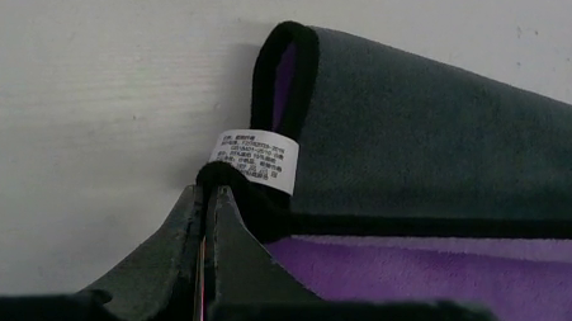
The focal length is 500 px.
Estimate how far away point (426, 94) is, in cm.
21.0
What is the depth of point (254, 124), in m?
0.226
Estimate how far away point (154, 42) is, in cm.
22.2
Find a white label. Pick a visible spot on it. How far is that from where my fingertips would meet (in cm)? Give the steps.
Where the fingertips would meet: at (210, 193), depth ≈ 14.8 cm
White label: at (264, 155), depth ≈ 17.5 cm
Ahead = object depth − fingertip depth = 17.5 − 14.8 = 2.7 cm
Right of the fingertips ≈ 1.8 cm
Down from the fingertips ≈ -0.9 cm
Distance = √(ahead² + right² + down²) = √(2.7² + 1.8² + (-0.9)²) = 3.4 cm
